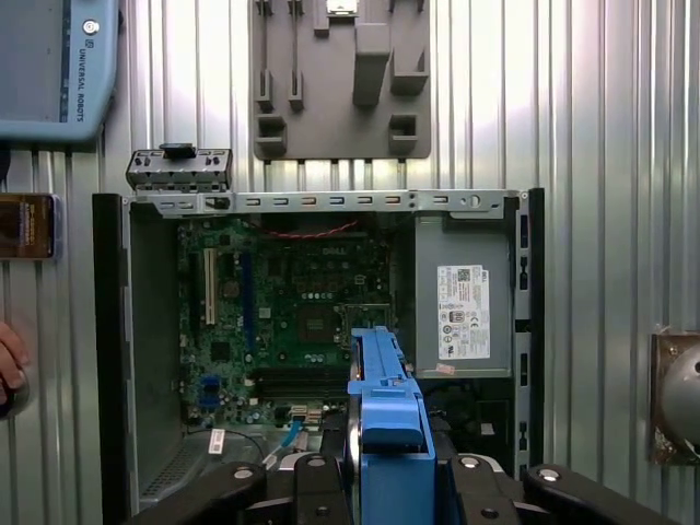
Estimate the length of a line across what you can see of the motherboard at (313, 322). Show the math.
Physical size ≈ 24.4 cm
Opposite edges: (179, 322), (393, 322)
Size in the image = 393 - 179 = 214 px
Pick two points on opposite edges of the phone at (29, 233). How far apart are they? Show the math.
Physical size ≈ 7.5 cm
Opposite edges: (29, 194), (29, 258)
Size in the image = 258 - 194 = 64 px
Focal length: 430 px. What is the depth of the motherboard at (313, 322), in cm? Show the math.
Depth = focal length * physical size / size in the image = 430 * 24.4 / 214 = 49.0 cm
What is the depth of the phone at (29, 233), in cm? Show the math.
Depth = focal length * physical size / size in the image = 430 * 7.5 / 64 = 50.4 cm
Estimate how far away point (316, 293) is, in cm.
48.9
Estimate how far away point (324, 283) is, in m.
0.494
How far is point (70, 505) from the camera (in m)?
0.523
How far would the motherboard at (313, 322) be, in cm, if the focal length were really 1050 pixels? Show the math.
Depth = focal length * physical size / size in the image = 1050 * 24.4 / 214 = 119.7 cm
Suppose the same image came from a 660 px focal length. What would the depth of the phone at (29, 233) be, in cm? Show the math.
Depth = focal length * physical size / size in the image = 660 * 7.5 / 64 = 77.3 cm
